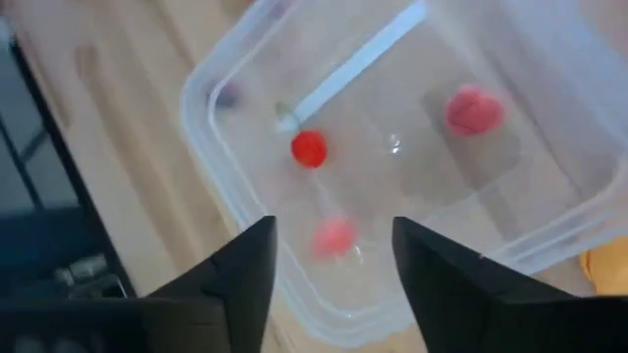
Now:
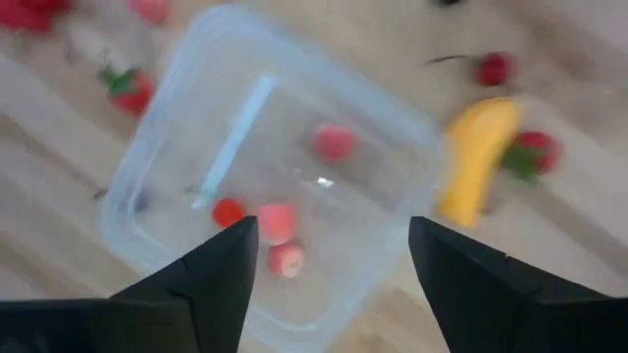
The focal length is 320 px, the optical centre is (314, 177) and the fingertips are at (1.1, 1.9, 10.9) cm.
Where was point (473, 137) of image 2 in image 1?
out of view
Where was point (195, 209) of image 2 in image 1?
[278, 130]
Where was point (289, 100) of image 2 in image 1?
[439, 43]
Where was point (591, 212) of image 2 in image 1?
out of view
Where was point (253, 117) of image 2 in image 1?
[384, 49]
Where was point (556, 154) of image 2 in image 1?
out of view
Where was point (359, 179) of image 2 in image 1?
[480, 172]
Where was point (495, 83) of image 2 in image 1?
out of view
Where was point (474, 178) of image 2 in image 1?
out of view
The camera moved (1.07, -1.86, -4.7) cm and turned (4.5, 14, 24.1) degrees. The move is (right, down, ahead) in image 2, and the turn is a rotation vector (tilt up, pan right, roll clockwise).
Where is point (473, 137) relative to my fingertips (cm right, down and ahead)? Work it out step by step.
Same point in image 1: out of view, so can't triangulate
Depth ≈ 21.7 cm
Right of the camera = (x - centre x) × depth / focal length = (473 - 314) × 21.7 / 320 = 10.8 cm
Down from the camera = (y - centre y) × depth / focal length = (137 - 177) × 21.7 / 320 = -2.7 cm
Offset = (right, down, depth) - fingertips = (10.8, -2.7, 21.7) - (1.1, 1.9, 10.9) = (9.7, -4.6, 10.8) cm
Would the fingertips close on that exact spot? no
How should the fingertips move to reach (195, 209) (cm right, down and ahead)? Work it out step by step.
Same point in image 1: (278, 130)
Lens distortion: small
With the camera's turn undone = (278, 130) rotated by (-4.5, -14, -24.1) degrees = (186, 189)
Disparity in y = 189 - 209 = -20 px
Pixels from centre = 189 - 177 = 12 px
Depth = (focal length × move down - pixels from centre × move ahead) / disparity = (320 × (-1.86) - 12 × (-4.7)) / (-20) = (-595.2 - (-56.4)) / (-20) = -538.8 / (-20) = 26.9 cm
Right of the camera = (x - centre x) × depth / focal length = (195 - 314) × 26.9 / 320 = -10.0 cm
Down from the camera = (y - centre y) × depth / focal length = (209 - 177) × 26.9 / 320 = 2.7 cm
Offset = (right, down, depth) - fingertips = (-10.0, 2.7, 26.9) - (1.1, 1.9, 10.9) = (-11.1, 0.8, 16.0) cm
Would the fingertips close on that exact spot? no
